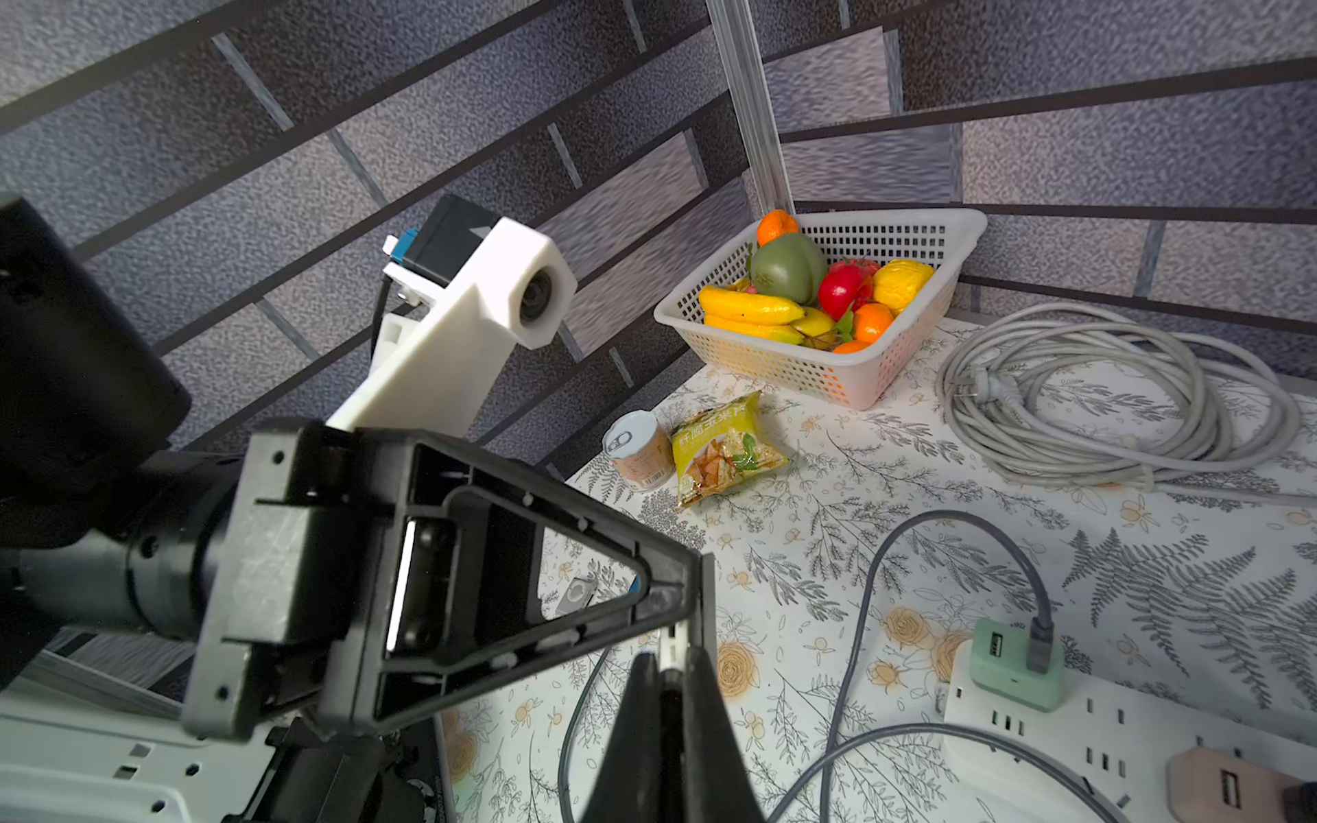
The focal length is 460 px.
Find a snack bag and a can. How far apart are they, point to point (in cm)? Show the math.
Snack bag: at (720, 450), depth ≈ 50.8 cm
Can: at (638, 447), depth ≈ 53.9 cm
Difference in the image plane ≈ 9.2 cm
Depth difference = 53.9 − 50.8 = 3.1 cm
Distance = √(difference in the image plane² + depth difference²) = √(9.2² + 3.1²) = 9.7 cm
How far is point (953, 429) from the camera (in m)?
0.43
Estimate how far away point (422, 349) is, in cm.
14.3
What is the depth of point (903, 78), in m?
0.50
